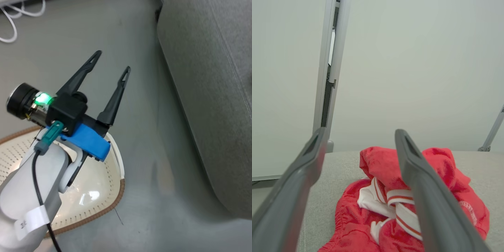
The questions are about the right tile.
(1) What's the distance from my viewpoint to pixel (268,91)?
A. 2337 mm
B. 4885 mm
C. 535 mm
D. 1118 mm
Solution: C. 535 mm
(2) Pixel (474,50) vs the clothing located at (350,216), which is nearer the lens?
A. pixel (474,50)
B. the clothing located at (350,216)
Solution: B. the clothing located at (350,216)
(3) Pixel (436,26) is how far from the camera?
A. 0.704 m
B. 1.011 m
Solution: A. 0.704 m
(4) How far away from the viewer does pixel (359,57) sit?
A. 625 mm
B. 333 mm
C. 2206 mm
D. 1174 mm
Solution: A. 625 mm
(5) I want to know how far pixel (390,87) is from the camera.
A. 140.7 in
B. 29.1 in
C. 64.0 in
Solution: B. 29.1 in
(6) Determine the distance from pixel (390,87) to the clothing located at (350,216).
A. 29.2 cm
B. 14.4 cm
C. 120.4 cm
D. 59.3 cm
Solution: D. 59.3 cm
